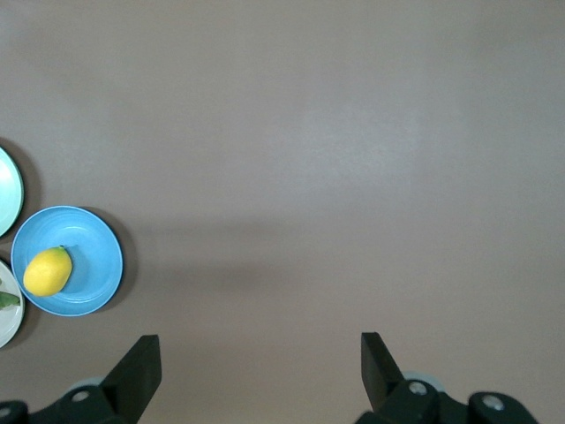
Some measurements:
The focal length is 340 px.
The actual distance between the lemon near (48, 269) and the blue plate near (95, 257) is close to 7.4 centimetres.
